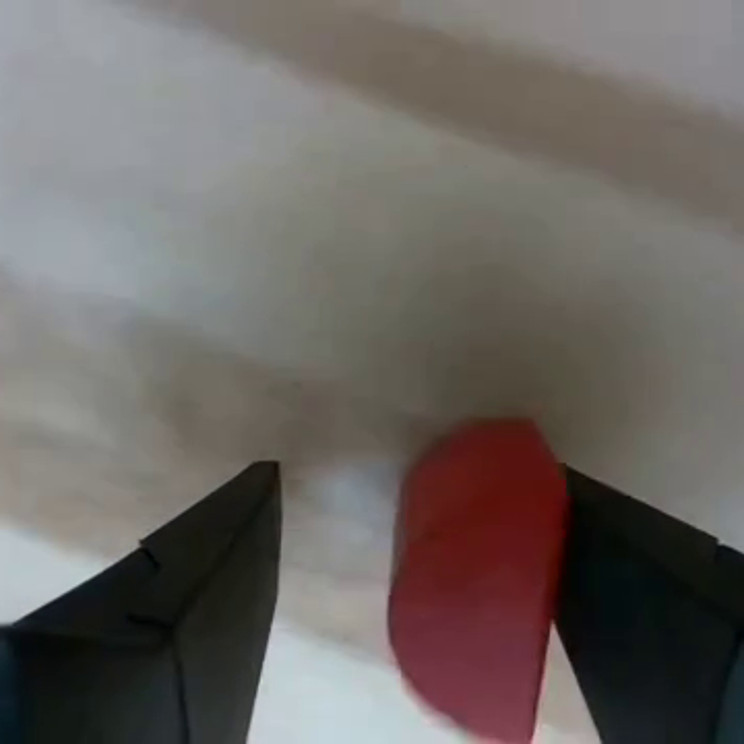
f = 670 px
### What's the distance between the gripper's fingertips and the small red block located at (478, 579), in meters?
0.024 m

